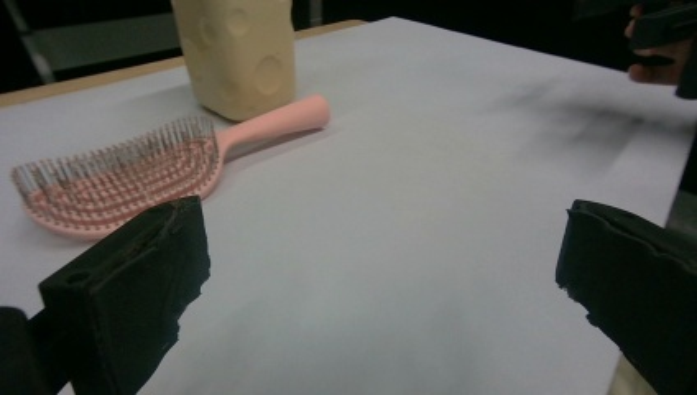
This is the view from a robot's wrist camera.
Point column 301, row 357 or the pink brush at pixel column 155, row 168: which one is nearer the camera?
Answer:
point column 301, row 357
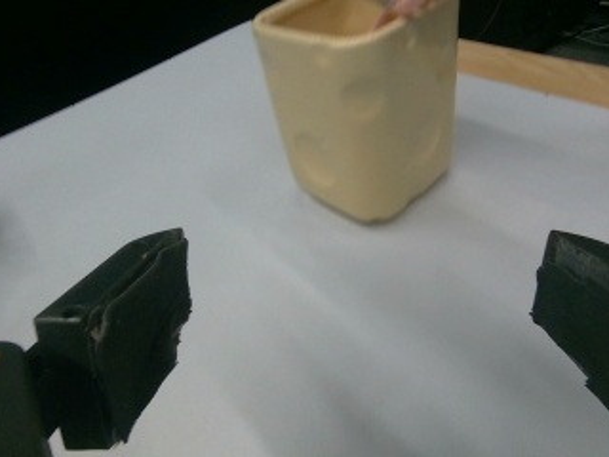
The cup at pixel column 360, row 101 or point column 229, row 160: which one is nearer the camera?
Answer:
cup at pixel column 360, row 101
